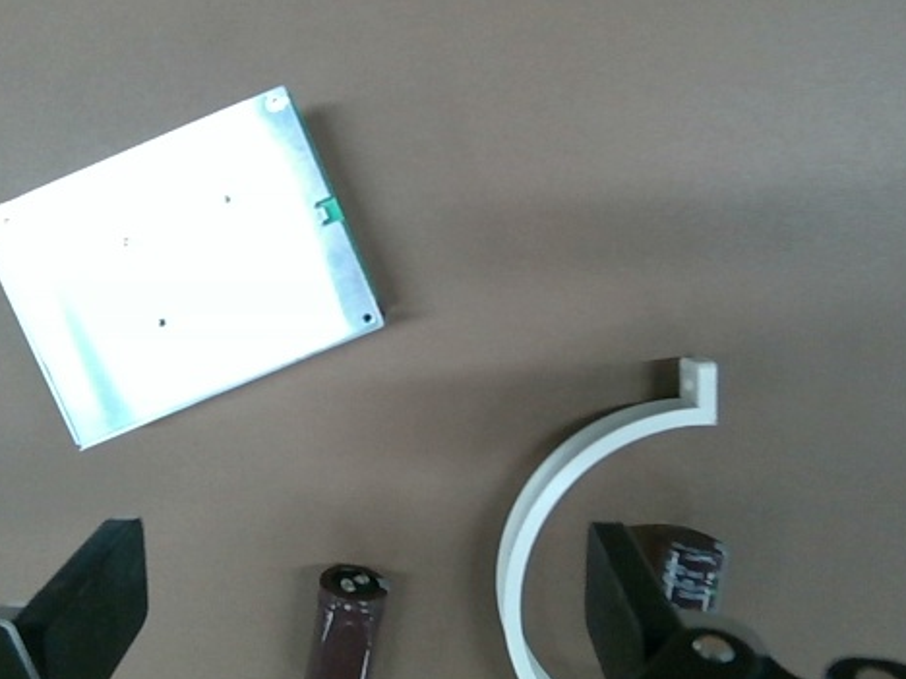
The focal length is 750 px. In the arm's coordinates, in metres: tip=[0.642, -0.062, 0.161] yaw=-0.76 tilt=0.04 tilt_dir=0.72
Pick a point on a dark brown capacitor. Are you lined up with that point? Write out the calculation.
Dark brown capacitor: at (353, 590)
Spot straight below the gripper: (388, 403)
Offset right in the image ~ -0.016 m
Offset up in the image ~ -0.076 m
Image right, in the arm's axes = (cos(yaw), sin(yaw)) = (cos(-0.76), sin(-0.76)) = (0.725, -0.689)
Image up, in the arm's axes = (-sin(yaw), cos(yaw)) = (0.689, 0.725)
Move = offset right * image right + offset up * image up = -0.016 * (0.725, -0.689) + (-0.076) * (0.689, 0.725) = (-0.064, -0.044) m
New position = tip + move = (0.642, -0.062) + (-0.064, -0.044) = (0.578, -0.106) m
Distance to move = sqrt((-0.064)**2 + (-0.044)**2) = 0.078 m
Lined up (within 0.02 m)? 0.078 >= 0.02, so no
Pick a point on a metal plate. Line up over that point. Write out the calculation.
Metal plate: at (184, 265)
Spot straight below the gripper: (388, 403)
Offset right in the image ~ -0.075 m
Offset up in the image ~ 0.063 m
Image right, in the arm's axes = (cos(yaw), sin(yaw)) = (cos(-0.76), sin(-0.76)) = (0.725, -0.689)
Image up, in the arm's axes = (-sin(yaw), cos(yaw)) = (0.689, 0.725)
Move = offset right * image right + offset up * image up = -0.075 * (0.725, -0.689) + 0.063 * (0.689, 0.725) = (-0.011, 0.097) m
New position = tip + move = (0.642, -0.062) + (-0.011, 0.097) = (0.631, 0.035) m
Distance to move = sqrt((-0.011)**2 + 0.097**2) = 0.098 m
Lined up already (within 0.02 m)? 0.098 >= 0.02, so no
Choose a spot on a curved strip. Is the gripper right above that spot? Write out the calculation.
Curved strip: at (645, 420)
Spot straight below the gripper: (388, 403)
Offset right in the image ~ 0.105 m
Offset up in the image ~ -0.004 m
Image right, in the arm's axes = (cos(yaw), sin(yaw)) = (cos(-0.76), sin(-0.76)) = (0.725, -0.689)
Image up, in the arm's axes = (-sin(yaw), cos(yaw)) = (0.689, 0.725)
Move = offset right * image right + offset up * image up = 0.105 * (0.725, -0.689) + (-0.004) * (0.689, 0.725) = (0.073, -0.075) m
New position = tip + move = (0.642, -0.062) + (0.073, -0.075) = (0.715, -0.137) m
Distance to move = sqrt(0.073**2 + (-0.075)**2) = 0.105 m
Lined up (within 0.02 m)? 0.105 >= 0.02, so no
